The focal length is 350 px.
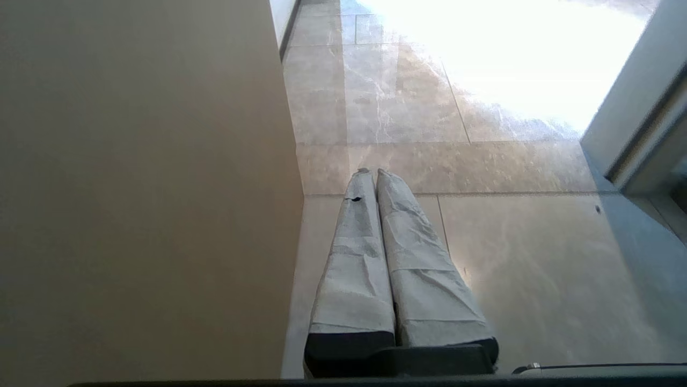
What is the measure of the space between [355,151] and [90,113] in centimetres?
100.3

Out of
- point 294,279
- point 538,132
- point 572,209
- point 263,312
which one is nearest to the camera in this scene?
point 263,312

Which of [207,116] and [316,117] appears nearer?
[207,116]

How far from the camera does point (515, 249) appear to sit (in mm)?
910

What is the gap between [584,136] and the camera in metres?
1.169

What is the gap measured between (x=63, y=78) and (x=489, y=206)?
1004 mm

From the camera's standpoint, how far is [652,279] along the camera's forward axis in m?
0.835

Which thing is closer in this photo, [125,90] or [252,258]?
[125,90]

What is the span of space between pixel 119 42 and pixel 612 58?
1985mm

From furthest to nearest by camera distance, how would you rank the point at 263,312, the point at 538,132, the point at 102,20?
1. the point at 538,132
2. the point at 263,312
3. the point at 102,20

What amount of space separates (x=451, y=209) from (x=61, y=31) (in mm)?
943

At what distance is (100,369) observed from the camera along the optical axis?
23.8cm

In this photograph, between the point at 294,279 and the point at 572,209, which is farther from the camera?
the point at 572,209

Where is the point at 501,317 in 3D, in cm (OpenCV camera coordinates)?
(35.7, 27.2, 78.7)

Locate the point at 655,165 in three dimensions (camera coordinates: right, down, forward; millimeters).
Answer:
(846, -87, 938)

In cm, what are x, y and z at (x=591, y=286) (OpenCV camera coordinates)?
(59.5, 21.2, 83.0)

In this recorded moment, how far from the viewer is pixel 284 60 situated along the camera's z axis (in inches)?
66.92

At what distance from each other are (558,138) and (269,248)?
108.2cm

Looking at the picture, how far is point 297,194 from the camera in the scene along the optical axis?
0.972 m

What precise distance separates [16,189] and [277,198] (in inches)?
21.81

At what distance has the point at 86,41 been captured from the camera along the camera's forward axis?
0.232 metres

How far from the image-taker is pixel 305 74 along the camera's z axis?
5.242ft

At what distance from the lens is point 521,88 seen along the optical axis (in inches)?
56.66
